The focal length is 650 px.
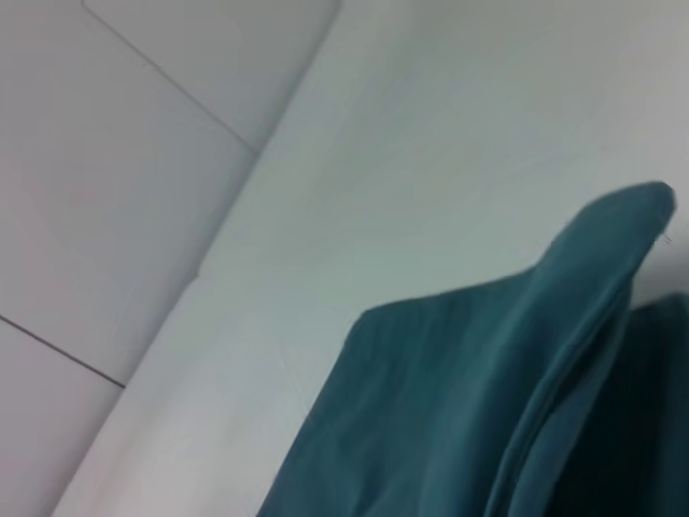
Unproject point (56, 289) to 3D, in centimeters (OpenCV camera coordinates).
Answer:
(-35.7, 3.4, 79.9)

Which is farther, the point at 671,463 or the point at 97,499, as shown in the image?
the point at 97,499

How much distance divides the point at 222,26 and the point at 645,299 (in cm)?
82.3

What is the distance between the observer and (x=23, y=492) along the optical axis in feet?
2.483

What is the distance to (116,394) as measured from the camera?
0.829 metres

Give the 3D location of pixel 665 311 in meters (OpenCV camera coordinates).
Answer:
(0.138, 0.022, 0.289)

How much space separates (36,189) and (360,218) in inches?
17.16

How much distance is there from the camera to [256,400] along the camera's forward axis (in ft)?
1.805

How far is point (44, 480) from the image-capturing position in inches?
30.36

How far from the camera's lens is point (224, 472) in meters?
0.520

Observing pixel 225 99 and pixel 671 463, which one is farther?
pixel 225 99

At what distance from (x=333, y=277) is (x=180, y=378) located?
240 millimetres

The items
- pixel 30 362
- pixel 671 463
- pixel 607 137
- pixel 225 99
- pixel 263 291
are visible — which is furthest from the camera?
pixel 225 99

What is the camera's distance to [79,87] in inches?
32.91

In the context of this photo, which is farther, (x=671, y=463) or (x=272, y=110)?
(x=272, y=110)

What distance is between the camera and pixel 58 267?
802 millimetres

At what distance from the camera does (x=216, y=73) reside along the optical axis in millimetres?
961

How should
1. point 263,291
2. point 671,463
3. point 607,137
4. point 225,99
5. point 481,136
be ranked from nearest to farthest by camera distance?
point 671,463
point 607,137
point 481,136
point 263,291
point 225,99

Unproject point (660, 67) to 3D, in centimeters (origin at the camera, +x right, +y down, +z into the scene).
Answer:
(19.2, -12.0, 40.9)

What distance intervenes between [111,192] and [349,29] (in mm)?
436

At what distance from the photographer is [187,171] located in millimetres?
919

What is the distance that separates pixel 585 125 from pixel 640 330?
18.6cm

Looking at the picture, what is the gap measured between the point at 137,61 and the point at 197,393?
0.485m
